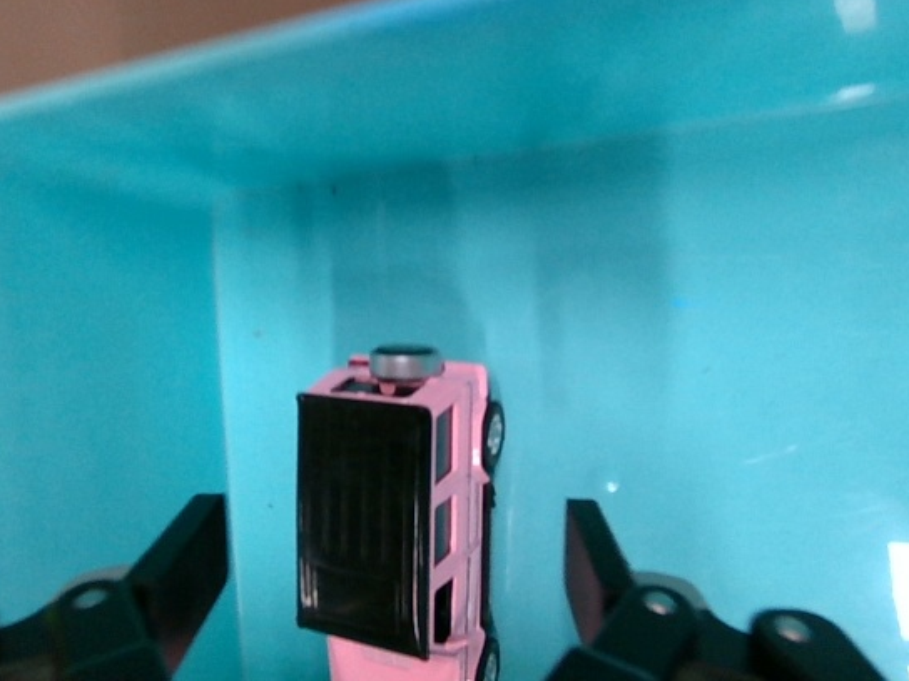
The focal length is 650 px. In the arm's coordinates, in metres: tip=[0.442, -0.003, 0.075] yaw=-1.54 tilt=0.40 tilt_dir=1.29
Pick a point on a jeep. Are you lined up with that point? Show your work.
Jeep: pixel (400, 533)
Where the gripper would land: (412, 509)
Error right in the picture ≈ -0.004 m
Error up in the picture ≈ -0.007 m
Picture right, in the arm's axes = (cos(yaw), sin(yaw)) = (cos(-1.54), sin(-1.54)) = (0.031, -1.000)
Picture up, in the arm's axes = (-sin(yaw), cos(yaw)) = (1.000, 0.031)
Move = error right × picture right + error up × picture up = -0.004 × (0.031, -1.000) + (-0.007) × (1.000, 0.031) = (-0.007, 0.004) m
Target = tip + move = (0.442, -0.003) + (-0.007, 0.004) = (0.435, 0.001) m
Length of the move = √((-0.007)² + 0.004²) = 0.008 m
Lined up (within 0.02 m)? 0.008 < 0.02, so yes
